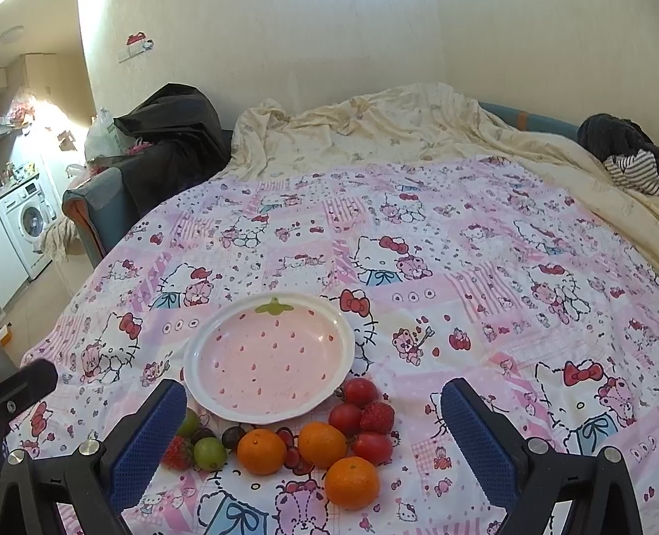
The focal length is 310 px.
Question: What depth does the camera see the Hello Kitty bedsheet @ [502, 271] at? A rough figure will do. Use a full sentence.
Answer: The Hello Kitty bedsheet @ [502, 271] is at a depth of 41 cm.

Question: Give me the depth of the strawberry plate @ [271, 356]. A rough figure will do. Use a full sentence.
Answer: In this image, the depth of the strawberry plate @ [271, 356] is roughly 36 cm.

Question: What is the direct line distance between the Hello Kitty bedsheet @ [502, 271] and the spot at [61, 340]? A rough figure will do. Use a full sentence.
Answer: Between the Hello Kitty bedsheet @ [502, 271] and the spot at [61, 340], the distance is 70 cm.

Question: Need the farther of the dark grape @ [234, 437] and the spot at [61, 340] from the camera. Use a full sentence.
Answer: Between the dark grape @ [234, 437] and the spot at [61, 340], the one lying at greater depth is the spot at [61, 340].

Question: How far is the spot at [234, 210] from where the picture was taken? A rough figure will do. Use a full sentence.
Answer: The range from the camera to the spot at [234, 210] is 71 cm.

Question: What is the depth value of the spot at [322, 110]? A rough figure will do. Use a full sentence.
Answer: The spot at [322, 110] lies at roughly 140 cm from the camera.

Question: What's the camera-distance offset of the spot at [55, 201] beyond the spot at [533, 76]? A rough figure will do. Use a full sentence.
Answer: Compared with the spot at [533, 76], the spot at [55, 201] is farther from the lens by 109 cm.

